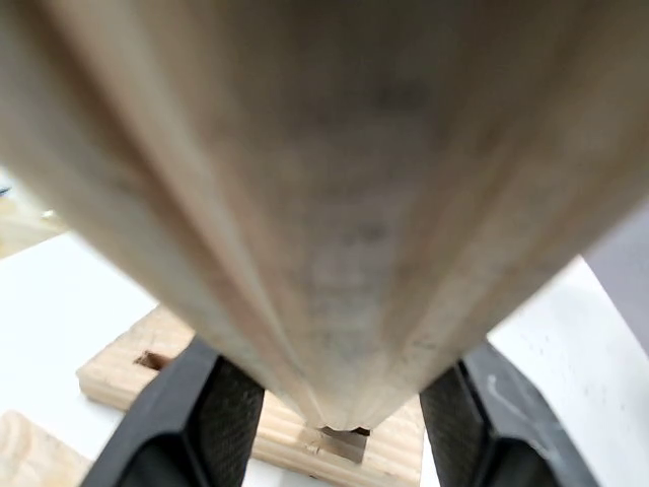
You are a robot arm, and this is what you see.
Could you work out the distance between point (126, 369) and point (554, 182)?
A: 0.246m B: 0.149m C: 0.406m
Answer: A
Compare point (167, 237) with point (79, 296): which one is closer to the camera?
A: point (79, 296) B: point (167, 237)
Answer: B
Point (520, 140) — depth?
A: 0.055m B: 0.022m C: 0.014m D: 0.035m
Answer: D
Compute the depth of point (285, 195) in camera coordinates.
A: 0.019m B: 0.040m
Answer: B
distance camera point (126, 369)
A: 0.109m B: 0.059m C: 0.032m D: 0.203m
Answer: D
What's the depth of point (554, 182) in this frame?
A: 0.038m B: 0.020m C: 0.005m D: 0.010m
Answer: A
